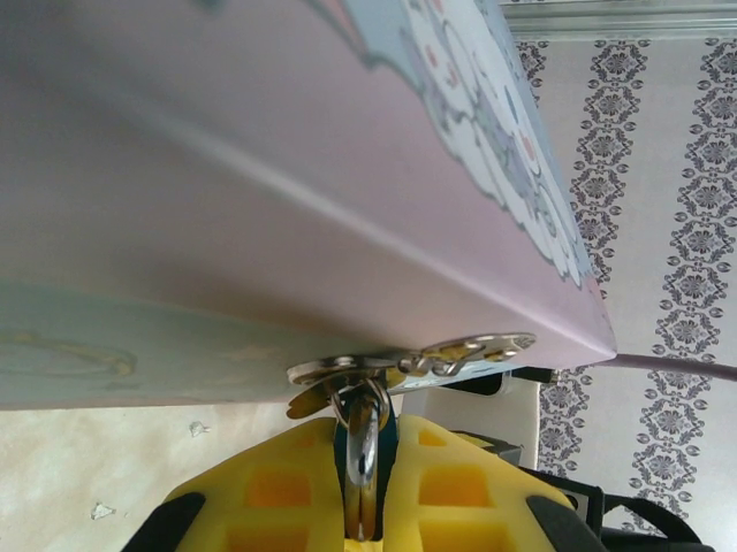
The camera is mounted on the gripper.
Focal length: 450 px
[request] how much further is pixel (x=583, y=94) than the padlock @ (x=362, y=443) from the cam
[reply] ~58.1 cm
[request] Looking at this photo, what's the depth of pixel (x=682, y=493)?
[reply] ~57.6 cm
[request] What is the range offset of pixel (x=715, y=429) behind pixel (x=30, y=435)?
[reply] ~43.3 cm
[request] Find the depth of pixel (x=446, y=441).
[reply] ~8.1 cm
[request] How far into the scene is pixel (x=388, y=446), counting from the camera?
[reply] ~7.7 cm
[request] I'd like the distance from the camera to pixel (x=329, y=477).
[reply] ~6.8 cm
[request] In the actual world, the padlock @ (x=362, y=443) is how far from pixel (x=329, y=477)?
[reply] ~0.7 cm
[request] Estimate the real-world distance between pixel (x=583, y=94) and pixel (x=30, y=435).
[reply] ~73.5 cm
